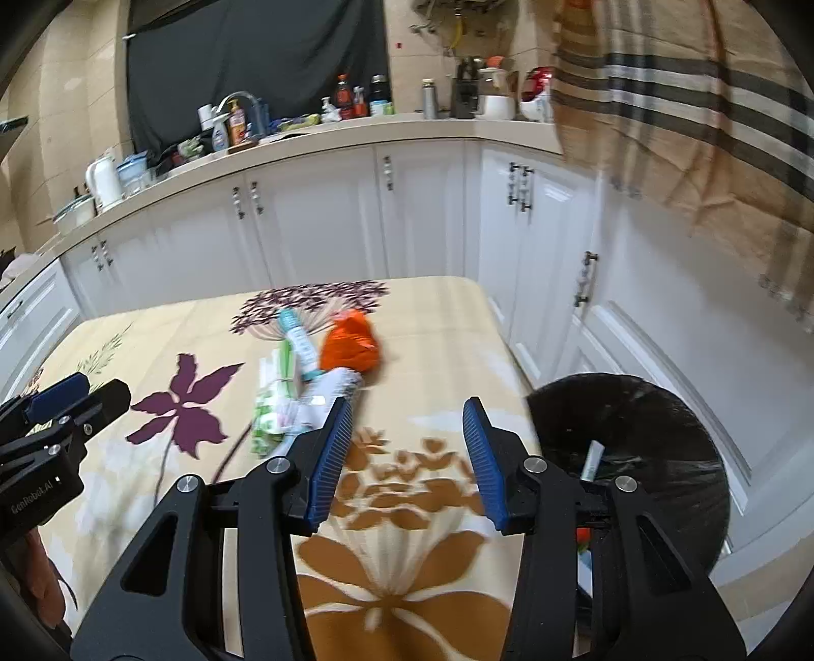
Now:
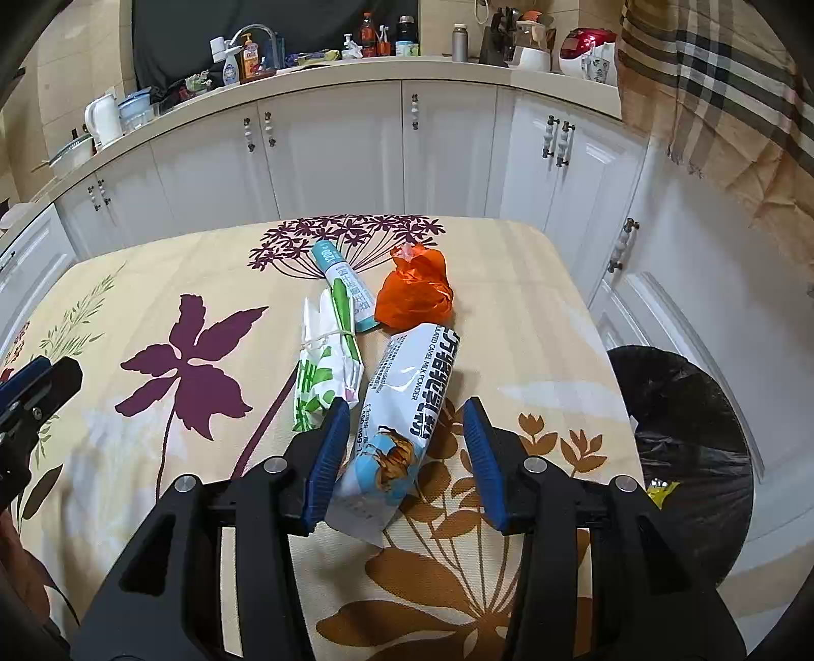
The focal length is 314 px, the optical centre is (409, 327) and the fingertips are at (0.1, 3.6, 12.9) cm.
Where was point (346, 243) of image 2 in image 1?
[307, 309]
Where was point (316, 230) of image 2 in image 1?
[284, 299]
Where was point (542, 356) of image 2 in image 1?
[452, 390]
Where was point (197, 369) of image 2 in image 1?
[189, 410]
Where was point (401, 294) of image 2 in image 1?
[332, 348]
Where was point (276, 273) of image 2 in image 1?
[251, 336]
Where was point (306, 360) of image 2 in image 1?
[261, 400]
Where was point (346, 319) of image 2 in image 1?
[286, 369]
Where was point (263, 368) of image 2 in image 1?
[237, 408]
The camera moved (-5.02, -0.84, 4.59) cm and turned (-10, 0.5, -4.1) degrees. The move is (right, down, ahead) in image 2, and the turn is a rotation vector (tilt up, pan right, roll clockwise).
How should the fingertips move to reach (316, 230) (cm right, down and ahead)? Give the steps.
Same point in image 1: (284, 299)
Lens distortion: too large to triangulate
Depth by eye ~ 26.8 cm
Right of the camera ~ -8.4 cm
Down from the camera ~ -8.9 cm
Offset = (right, down, depth) - fingertips = (-8.4, -8.9, 26.8) - (0.1, 3.6, 12.9) = (-8.5, -12.5, 13.9) cm
Is that point where the fingertips would close? no
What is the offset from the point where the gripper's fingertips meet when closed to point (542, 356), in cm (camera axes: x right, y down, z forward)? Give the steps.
Same point in image 1: (452, 390)
Lens distortion: too large to triangulate
Depth by eye ~ 16.8 cm
Right of the camera ~ 7.7 cm
Down from the camera ~ 1.7 cm
Offset = (right, down, depth) - fingertips = (7.7, 1.7, 16.8) - (0.1, 3.6, 12.9) = (7.6, -1.9, 3.9) cm
Is that point where the fingertips would close? no
